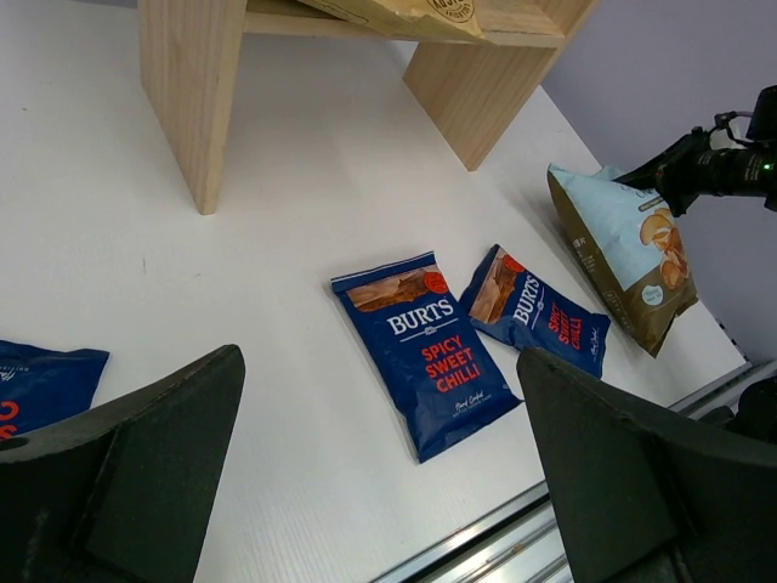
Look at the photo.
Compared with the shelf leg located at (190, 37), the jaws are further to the right in the image.
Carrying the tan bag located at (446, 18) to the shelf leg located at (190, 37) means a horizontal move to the left in the frame.
